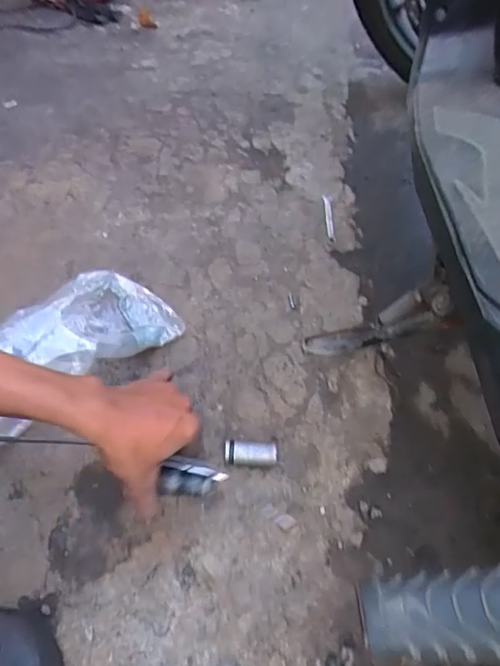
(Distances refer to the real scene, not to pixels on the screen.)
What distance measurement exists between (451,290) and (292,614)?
0.351 metres

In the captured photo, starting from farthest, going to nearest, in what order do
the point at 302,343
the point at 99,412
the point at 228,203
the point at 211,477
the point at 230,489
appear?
the point at 228,203 > the point at 302,343 > the point at 230,489 > the point at 211,477 > the point at 99,412

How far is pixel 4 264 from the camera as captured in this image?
2.381ft

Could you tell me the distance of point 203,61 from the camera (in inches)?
40.82

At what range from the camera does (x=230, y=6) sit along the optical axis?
1205 mm

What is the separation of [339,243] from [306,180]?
0.531ft

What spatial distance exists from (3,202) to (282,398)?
0.592 meters

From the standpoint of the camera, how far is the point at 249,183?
0.806 metres

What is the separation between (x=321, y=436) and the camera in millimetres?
562

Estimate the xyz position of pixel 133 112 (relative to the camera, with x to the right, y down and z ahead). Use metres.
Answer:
(-0.238, -0.448, 0.958)

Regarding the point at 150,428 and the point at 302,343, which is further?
the point at 302,343

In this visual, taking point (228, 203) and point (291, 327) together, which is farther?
point (228, 203)

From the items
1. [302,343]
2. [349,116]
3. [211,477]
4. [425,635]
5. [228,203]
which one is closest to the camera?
[425,635]

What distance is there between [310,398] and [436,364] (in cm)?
17.5

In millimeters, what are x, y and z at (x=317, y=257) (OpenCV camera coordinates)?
(103, -115, 720)

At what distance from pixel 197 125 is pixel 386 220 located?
1.409ft

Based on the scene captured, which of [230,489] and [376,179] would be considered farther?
[376,179]

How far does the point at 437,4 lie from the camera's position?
0.515 meters

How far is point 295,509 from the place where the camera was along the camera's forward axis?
0.515 metres

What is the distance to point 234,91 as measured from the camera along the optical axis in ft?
3.206

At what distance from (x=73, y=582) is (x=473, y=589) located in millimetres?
418

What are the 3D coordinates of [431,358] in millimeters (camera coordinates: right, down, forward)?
(239, 34, 620)

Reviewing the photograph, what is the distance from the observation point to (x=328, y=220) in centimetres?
74.2
